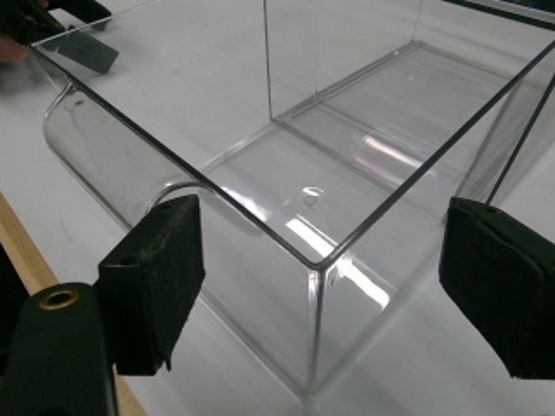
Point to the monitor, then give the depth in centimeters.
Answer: The camera can't see the monitor from here.
Is distance camera to the surface at (363, 351) smaller than 20 cm?
Answer: Yes
Locate the box with one point.
Answer: (332, 174)
